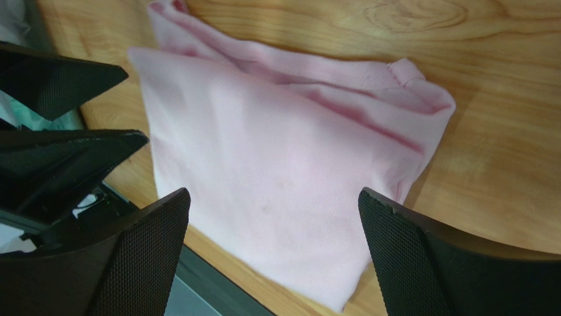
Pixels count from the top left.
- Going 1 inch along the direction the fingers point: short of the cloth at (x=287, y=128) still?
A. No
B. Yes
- B.
